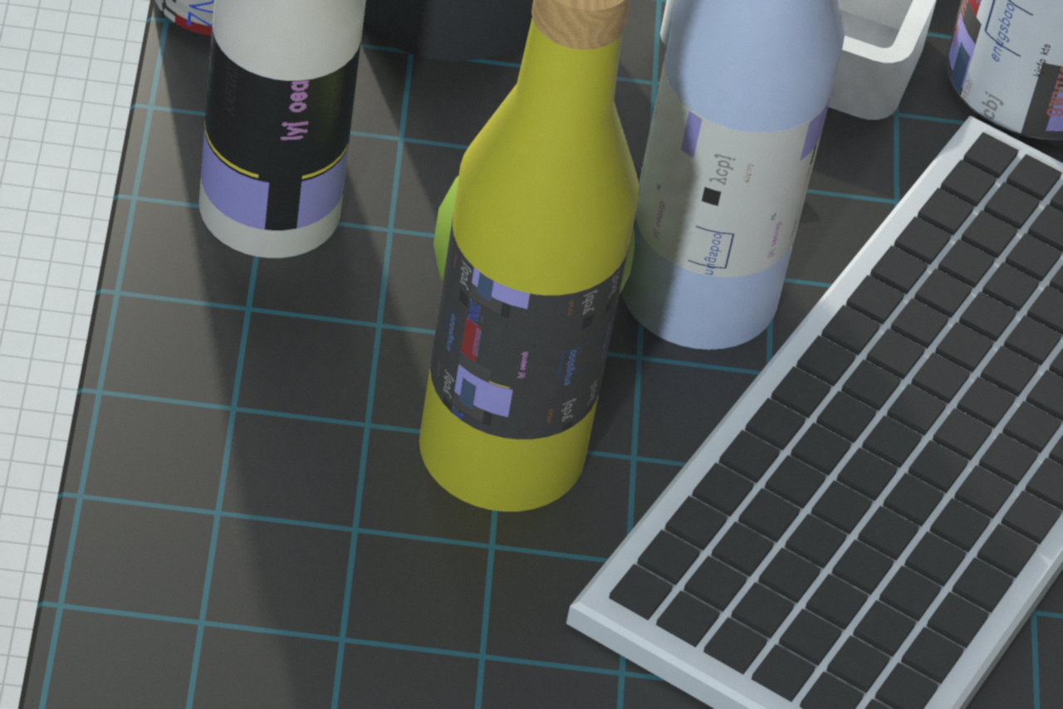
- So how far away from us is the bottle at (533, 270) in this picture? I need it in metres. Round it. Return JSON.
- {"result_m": 1.2}
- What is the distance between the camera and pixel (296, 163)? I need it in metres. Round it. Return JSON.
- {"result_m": 1.4}
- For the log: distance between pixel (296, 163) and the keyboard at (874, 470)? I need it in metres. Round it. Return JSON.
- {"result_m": 0.2}
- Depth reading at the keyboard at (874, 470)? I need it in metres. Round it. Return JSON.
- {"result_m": 1.3}
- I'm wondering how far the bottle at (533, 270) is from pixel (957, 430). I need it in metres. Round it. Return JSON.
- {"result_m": 0.2}
